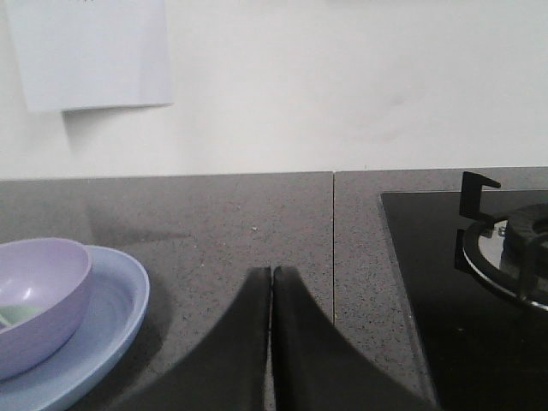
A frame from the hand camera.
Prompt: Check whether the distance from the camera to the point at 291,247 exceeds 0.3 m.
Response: yep

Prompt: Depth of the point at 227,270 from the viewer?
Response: 0.397 m

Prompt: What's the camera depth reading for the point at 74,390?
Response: 0.245 m

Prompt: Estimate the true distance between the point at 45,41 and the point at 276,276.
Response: 0.620 m

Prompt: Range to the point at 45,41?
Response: 0.589 m

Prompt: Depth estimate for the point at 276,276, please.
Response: 0.110 m

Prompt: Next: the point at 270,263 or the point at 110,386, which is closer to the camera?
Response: the point at 110,386

